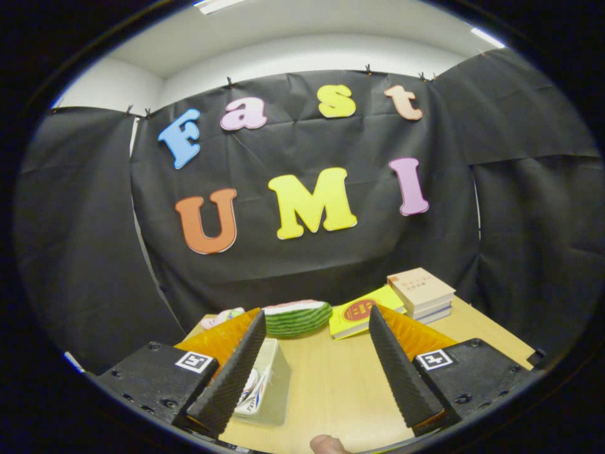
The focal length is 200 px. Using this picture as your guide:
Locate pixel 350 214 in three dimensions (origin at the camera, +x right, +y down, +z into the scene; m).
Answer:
(0.205, -0.065, 0.863)

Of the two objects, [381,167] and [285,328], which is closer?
[285,328]

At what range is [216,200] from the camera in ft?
2.862

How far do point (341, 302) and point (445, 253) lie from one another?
0.601m

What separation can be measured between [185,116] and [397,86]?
4.069ft

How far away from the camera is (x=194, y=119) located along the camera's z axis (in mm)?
859

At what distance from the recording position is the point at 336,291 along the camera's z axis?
871 mm

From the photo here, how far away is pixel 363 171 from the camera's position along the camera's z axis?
0.854 metres

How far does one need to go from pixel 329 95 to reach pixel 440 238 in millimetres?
1018

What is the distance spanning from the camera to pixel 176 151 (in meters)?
0.866

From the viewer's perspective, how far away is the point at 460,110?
654mm

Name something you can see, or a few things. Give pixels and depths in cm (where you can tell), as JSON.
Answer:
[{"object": "wooden table", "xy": [328, 384]}, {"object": "watermelon-slice toy", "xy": [297, 318], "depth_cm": 60.9}, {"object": "yellow book", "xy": [360, 314], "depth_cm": 62.9}, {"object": "clear storage box", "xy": [271, 381]}]

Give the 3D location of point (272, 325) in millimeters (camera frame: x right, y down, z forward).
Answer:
(-105, 376, 597)

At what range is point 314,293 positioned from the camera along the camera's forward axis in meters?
0.870

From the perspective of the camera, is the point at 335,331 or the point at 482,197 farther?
the point at 482,197

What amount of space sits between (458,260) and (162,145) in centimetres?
180.2

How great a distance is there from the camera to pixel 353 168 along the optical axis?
857 millimetres
